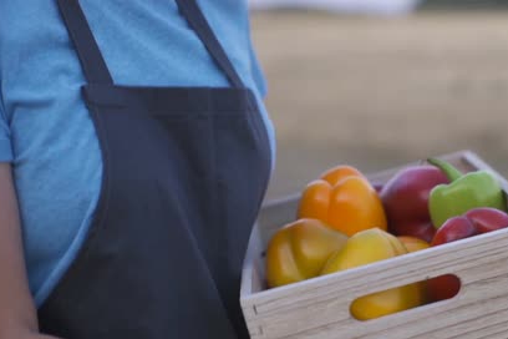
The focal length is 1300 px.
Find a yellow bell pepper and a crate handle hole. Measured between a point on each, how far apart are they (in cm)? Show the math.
Yellow bell pepper: at (370, 254), depth ≈ 125.2 cm
Crate handle hole: at (405, 297), depth ≈ 124.2 cm
Offset across the image ≈ 5.2 cm
Depth offset = 125.2 − 124.2 = 1.0 cm
Straight-line distance = √(offset across the image² + depth offset²) = √(5.2² + 1.0²) = 5.3 cm
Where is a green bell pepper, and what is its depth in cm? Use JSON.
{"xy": [463, 193], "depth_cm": 134.4}
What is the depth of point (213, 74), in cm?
126.1
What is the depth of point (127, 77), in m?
1.189
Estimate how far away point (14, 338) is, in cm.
108.0
